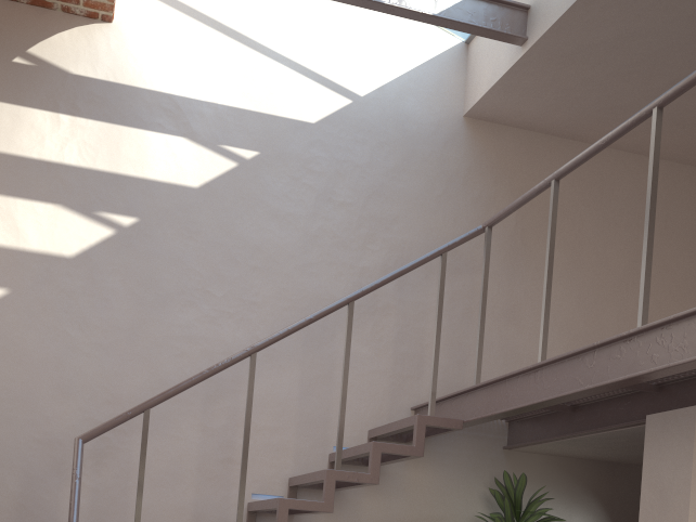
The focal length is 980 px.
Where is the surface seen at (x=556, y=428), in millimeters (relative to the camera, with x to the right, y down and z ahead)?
(1298, 1015, 6069)

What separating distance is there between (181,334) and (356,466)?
140 centimetres

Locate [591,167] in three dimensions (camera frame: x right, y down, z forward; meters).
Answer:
(1.72, -0.63, 7.41)

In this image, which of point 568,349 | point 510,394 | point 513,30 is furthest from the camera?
point 568,349

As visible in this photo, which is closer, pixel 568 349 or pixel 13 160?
pixel 13 160

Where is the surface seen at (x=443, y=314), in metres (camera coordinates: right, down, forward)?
(0.65, 0.36, 6.80)

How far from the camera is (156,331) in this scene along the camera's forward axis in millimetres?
6208

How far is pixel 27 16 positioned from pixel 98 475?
2790 millimetres

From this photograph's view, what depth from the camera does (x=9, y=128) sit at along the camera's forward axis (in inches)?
247

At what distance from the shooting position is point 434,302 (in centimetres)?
680

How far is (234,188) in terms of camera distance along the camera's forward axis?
6594 mm

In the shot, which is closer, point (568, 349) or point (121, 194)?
point (121, 194)

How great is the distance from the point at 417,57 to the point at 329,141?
885mm

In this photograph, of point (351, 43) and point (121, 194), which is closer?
point (121, 194)

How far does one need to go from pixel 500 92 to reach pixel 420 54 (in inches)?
27.1

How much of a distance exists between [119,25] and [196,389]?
7.48 ft

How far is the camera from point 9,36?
6.43 m

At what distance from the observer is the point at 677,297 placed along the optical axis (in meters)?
7.37

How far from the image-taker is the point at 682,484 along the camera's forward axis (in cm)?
446

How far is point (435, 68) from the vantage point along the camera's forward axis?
723 cm

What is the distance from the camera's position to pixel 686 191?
760cm

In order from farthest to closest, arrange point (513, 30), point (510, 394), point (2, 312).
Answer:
point (513, 30) > point (2, 312) > point (510, 394)

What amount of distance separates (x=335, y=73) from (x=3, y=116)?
2127 millimetres
